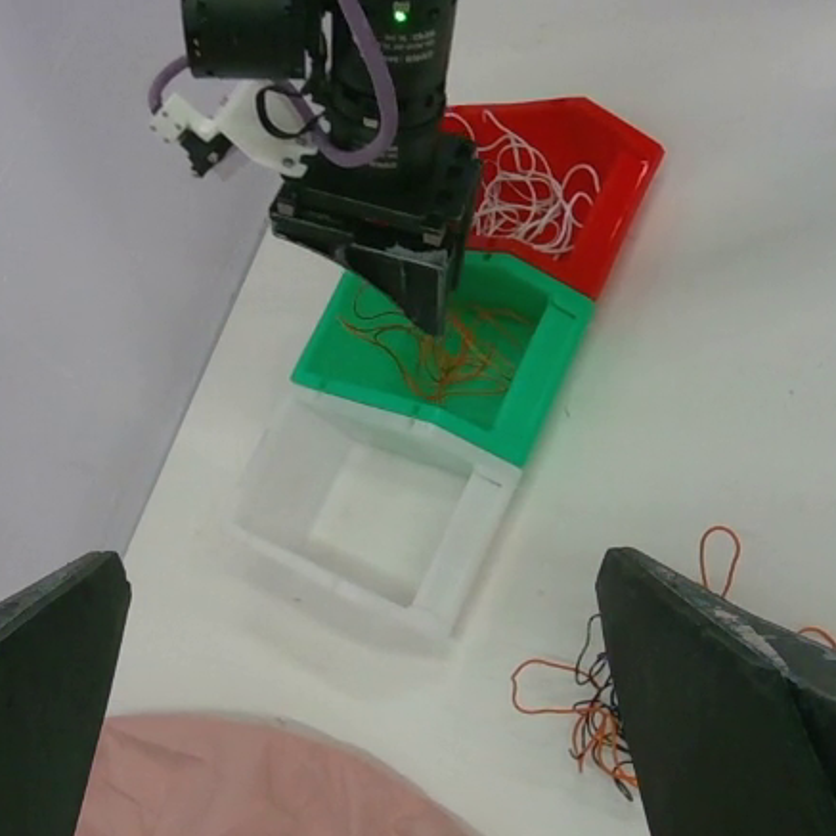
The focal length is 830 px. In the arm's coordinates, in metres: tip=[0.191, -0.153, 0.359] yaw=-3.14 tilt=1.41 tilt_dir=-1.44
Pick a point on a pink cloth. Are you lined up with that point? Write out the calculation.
Pink cloth: at (247, 821)
Spot straight below the gripper: (790, 766)
Offset right in the picture ≈ -0.318 m
Offset up in the picture ≈ -0.012 m
Picture right, in the arm's axes = (cos(yaw), sin(yaw)) = (cos(-3.14), sin(-3.14)) = (-1.000, -0.002)
Picture up, in the arm's axes = (-sin(yaw), cos(yaw)) = (0.002, -1.000)
Move = offset right × picture right + offset up × picture up = -0.318 × (-1.000, -0.002) + (-0.012) × (0.002, -1.000) = (0.318, 0.013) m
Target = tip + move = (0.191, -0.153) + (0.318, 0.013) = (0.509, -0.140) m
Length of the move = √(0.318² + 0.013²) = 0.318 m
Lined up (within 0.02 m)? 0.318 ≥ 0.02, so no
